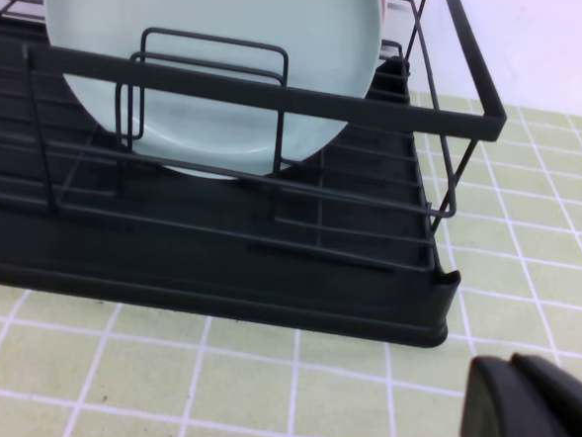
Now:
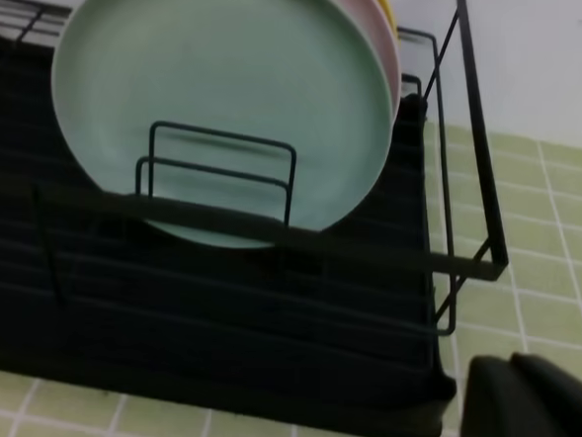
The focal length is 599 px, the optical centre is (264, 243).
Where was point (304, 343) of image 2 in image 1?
[303, 256]
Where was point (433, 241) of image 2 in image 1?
[425, 182]
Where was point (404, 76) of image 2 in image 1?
[386, 41]
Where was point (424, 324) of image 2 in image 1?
[422, 238]
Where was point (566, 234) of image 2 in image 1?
[553, 178]
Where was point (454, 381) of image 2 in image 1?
[455, 273]
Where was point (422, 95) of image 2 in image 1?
[403, 56]
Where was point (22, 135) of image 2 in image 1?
[11, 86]
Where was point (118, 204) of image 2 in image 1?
[114, 65]
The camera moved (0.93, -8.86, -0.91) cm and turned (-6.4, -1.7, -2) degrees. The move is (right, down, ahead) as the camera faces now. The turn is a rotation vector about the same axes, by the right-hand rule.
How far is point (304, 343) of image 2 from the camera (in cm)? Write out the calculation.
Match in image 1: (303, 256)
Lens distortion: small
Corrected for the turn = (303, 256) rotated by (6.4, 1.7, 2) degrees = (322, 191)
Disparity in y = 191 - 343 = -152 px
Pixels from centre = 191 - 243 = -52 px
Depth = (focal length * move down - pixels from centre * move ahead) / disparity = (599 * (-8.86) - (-52) * (-0.91)) / (-152) = (-5307.14 - 47.32) / (-152) = -5354.46 / (-152) = 35.2 cm
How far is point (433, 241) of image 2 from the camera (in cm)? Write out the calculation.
Match in image 1: (425, 182)
Lens distortion: small
Corrected for the turn = (425, 182) rotated by (6.4, 1.7, 2) degrees = (451, 119)
Disparity in y = 119 - 241 = -122 px
Pixels from centre = 119 - 243 = -124 px
Depth = (focal length * move down - pixels from centre * move ahead) / disparity = (599 * (-8.86) - (-124) * (-0.91)) / (-122) = (-5307.14 - 112.84) / (-122) = -5419.98 / (-122) = 44.4 cm
